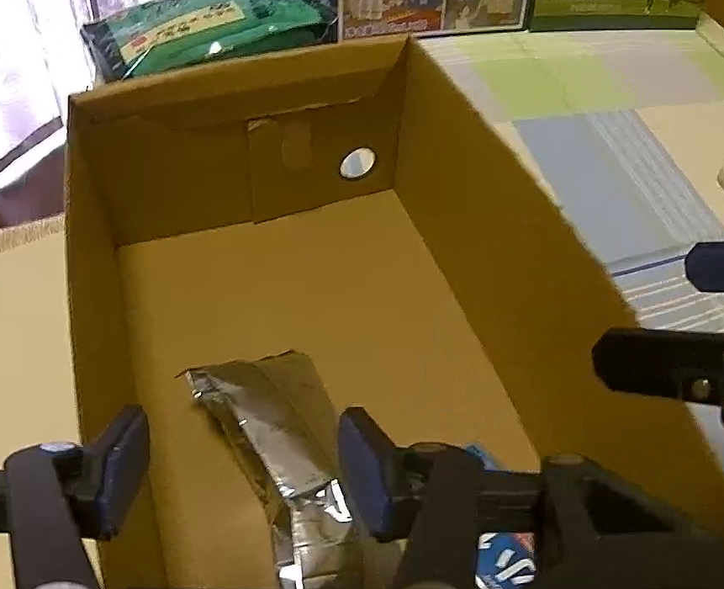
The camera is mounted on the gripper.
Please report the distance between the lens and the spot at [431, 217].
Answer:
41.0 centimeters
camera to the checked tabletop at [614, 125] longer than camera to the silver foil packet at [294, 453]?
Answer:
yes
Report the depth value at the spot at [436, 438].
Answer:
34.5 centimeters
From the camera, how far is the cardboard box at [454, 134]?
Answer:
35.0 centimeters
Report the depth value at the spot at [433, 140].
Answer:
37.8 centimeters
Could you estimate how far the spot at [439, 477] is from the camera?
Answer:
9.6 centimeters
Quick one: depth of the spot at [631, 214]?
Answer:
47.5 centimeters
